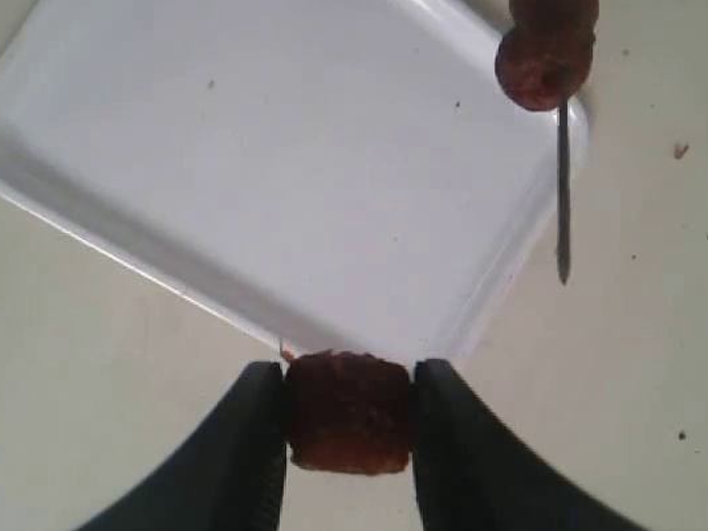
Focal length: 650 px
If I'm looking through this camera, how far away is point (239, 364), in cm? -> Roughly 32.5 cm from the viewpoint.
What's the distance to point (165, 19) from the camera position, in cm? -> Roughly 29.0 cm.
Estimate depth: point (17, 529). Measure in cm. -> I'd say 30.7 cm.
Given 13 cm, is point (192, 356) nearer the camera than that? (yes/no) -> no
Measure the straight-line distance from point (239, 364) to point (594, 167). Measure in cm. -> I get 22.1 cm.
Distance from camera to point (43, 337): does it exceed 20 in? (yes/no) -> no
